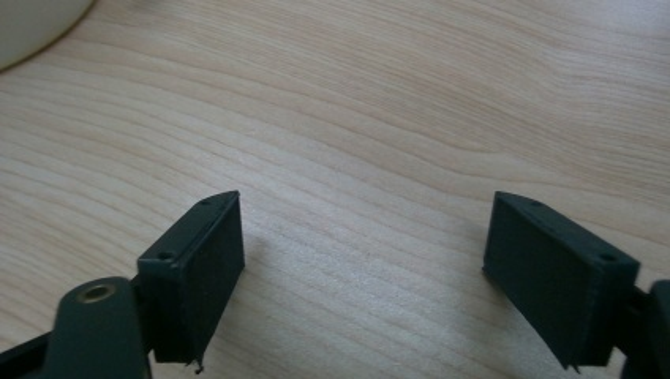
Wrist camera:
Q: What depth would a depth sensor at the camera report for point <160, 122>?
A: 0.140 meters
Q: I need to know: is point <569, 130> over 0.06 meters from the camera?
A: Yes
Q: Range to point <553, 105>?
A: 0.140 meters
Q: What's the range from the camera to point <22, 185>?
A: 0.130 meters
